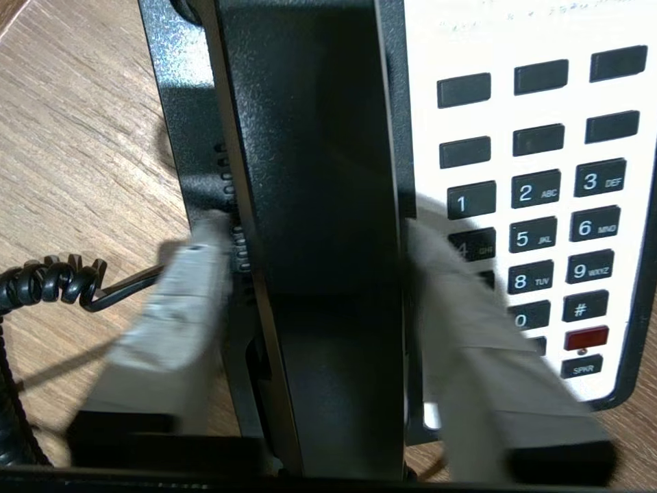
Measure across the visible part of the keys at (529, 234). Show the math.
Real size ≈ 1.6 cm
Opposite edges: (510, 238), (556, 230)
Apparent size = √((556 - 510)² + (238 - 230)²) = 47 px
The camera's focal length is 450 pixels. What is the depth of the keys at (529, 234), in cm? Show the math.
Distance from the camera = focal length × real size / apparent size = 450 × 1.6 / 47 = 15.3 cm
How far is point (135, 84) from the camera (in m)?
0.165
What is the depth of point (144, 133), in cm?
17.0
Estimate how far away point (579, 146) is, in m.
0.138
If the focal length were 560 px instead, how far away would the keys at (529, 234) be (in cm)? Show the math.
Distance from the camera = focal length × real size / apparent size = 560 × 1.6 / 47 = 19.1 cm
